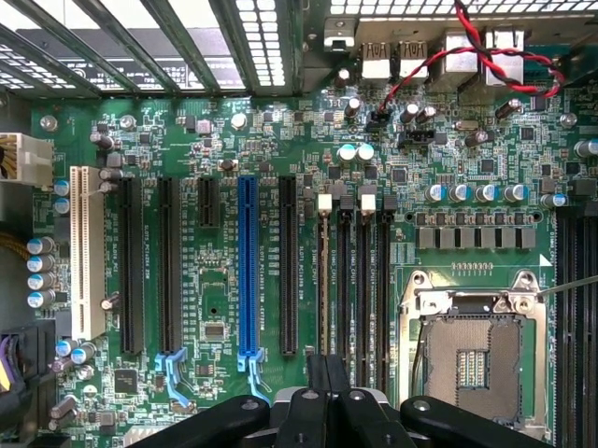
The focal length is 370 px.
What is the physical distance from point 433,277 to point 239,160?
4.66 inches

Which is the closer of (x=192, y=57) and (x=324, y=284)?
(x=192, y=57)

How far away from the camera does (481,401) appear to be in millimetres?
190

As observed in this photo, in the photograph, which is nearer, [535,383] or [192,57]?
[192,57]

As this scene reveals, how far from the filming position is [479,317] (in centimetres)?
19.0

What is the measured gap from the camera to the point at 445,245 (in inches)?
7.32

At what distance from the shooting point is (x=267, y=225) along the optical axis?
193mm

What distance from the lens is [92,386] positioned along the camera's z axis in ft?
0.634

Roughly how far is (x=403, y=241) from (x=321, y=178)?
0.054m

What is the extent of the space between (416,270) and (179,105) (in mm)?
151

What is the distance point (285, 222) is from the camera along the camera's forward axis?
18.5cm

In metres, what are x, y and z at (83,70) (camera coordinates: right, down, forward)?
(-0.115, -0.085, 0.195)

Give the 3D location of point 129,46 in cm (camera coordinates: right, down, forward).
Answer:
(-6.5, -7.0, 14.0)

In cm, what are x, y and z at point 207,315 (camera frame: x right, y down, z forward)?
(-4.7, 4.6, 19.3)

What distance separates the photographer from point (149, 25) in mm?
199

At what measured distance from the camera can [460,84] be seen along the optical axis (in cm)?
17.8

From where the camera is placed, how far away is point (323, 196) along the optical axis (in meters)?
0.174

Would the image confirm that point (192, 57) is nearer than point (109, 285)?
Yes

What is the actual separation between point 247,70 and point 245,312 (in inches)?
4.48

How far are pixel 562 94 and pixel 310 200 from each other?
143mm

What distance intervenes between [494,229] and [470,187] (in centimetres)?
2.5
